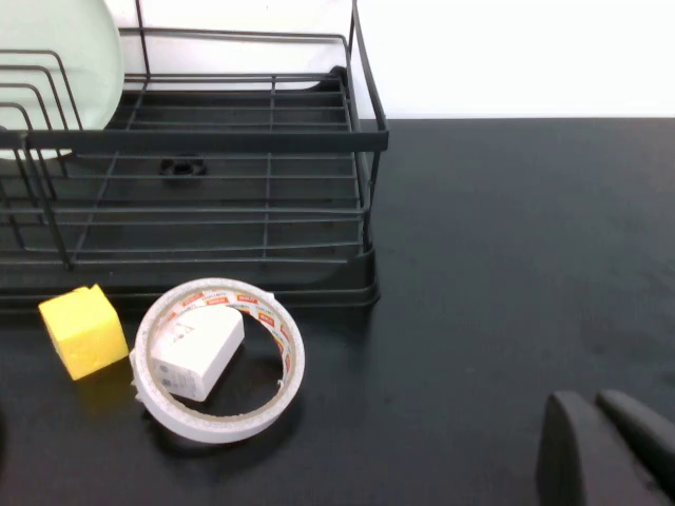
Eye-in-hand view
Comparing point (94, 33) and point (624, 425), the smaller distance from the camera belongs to point (624, 425).
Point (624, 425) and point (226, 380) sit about 31.8 cm from each other.
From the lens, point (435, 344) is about 42.6 cm away.
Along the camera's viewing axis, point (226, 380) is 39.4 cm out.
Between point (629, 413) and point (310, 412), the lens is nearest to point (629, 413).
